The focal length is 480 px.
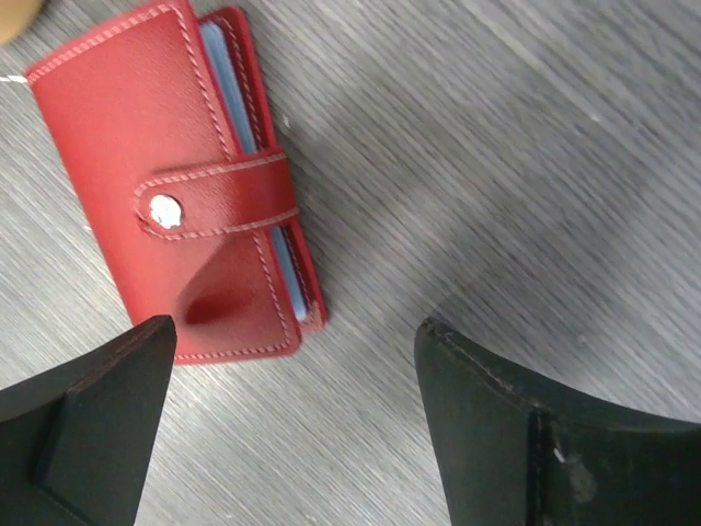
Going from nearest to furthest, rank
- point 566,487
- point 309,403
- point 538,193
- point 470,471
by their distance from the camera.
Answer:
point 566,487, point 470,471, point 538,193, point 309,403

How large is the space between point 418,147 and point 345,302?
0.183 feet

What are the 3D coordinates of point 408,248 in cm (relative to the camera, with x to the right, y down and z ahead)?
(1.7, -0.4, 14.4)

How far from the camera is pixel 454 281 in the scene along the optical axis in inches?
5.65

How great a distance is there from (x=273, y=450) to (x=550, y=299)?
12.7 centimetres

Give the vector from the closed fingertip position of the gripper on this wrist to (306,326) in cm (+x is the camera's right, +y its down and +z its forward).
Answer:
(0.4, 0.1, 1.0)

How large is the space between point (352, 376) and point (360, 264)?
4.4 centimetres

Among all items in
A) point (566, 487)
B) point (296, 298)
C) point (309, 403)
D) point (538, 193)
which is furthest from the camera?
point (309, 403)

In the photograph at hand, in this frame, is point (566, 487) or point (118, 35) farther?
point (118, 35)

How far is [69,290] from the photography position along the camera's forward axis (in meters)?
0.201

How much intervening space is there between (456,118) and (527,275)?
1.85 inches

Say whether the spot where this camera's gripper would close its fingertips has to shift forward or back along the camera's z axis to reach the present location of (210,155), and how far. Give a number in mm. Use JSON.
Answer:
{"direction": "back", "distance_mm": 23}

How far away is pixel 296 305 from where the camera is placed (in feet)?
0.485

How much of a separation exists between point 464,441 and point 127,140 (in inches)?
4.64

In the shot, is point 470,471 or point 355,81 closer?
point 470,471

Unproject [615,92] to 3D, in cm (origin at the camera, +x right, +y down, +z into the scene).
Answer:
(5.9, -3.9, 11.4)

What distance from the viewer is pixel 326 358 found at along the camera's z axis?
170mm

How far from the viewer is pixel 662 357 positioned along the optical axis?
134mm

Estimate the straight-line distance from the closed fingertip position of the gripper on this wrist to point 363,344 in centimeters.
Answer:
2.8

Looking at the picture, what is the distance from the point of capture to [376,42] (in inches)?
4.88

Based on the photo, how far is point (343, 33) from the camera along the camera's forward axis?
0.126 metres

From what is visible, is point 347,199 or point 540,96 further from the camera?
point 347,199

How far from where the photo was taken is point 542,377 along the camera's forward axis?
9.8cm

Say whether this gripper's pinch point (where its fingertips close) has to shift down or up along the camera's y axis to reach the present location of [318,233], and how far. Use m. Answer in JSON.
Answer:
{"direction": "up", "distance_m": 0.029}

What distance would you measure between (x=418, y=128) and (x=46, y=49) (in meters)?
0.133

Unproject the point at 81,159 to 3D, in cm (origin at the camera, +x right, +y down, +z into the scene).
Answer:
(-8.3, -3.2, 13.9)

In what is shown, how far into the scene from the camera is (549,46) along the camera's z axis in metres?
0.114
